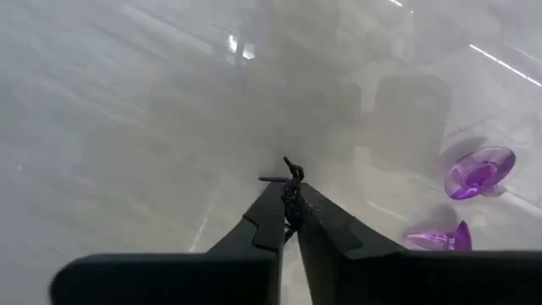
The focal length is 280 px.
What depth would a depth sensor at the camera report for the surface at <196, 181>, in m? Format: JSON
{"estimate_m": 0.106}
From where this photo was taken, how far away is the surface at <84, 168>, in m? Format: JSON
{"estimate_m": 0.107}
Estimate the camera's range to the surface at <232, 64>. Report lengths in m. Format: JSON
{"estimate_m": 0.089}
Depth to the surface at <467, 214>, please. Report lengths in m. Format: JSON
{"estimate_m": 0.106}
